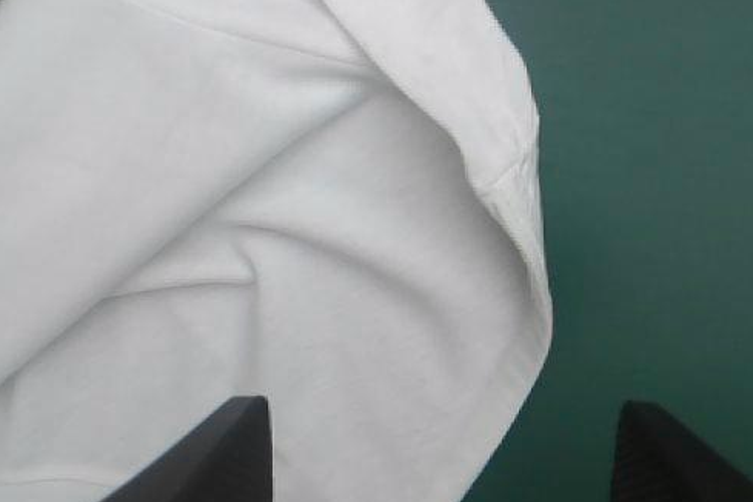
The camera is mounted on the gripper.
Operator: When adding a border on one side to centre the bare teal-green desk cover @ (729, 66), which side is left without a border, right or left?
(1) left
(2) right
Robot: 1
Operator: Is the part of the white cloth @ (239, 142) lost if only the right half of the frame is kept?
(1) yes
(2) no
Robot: 1
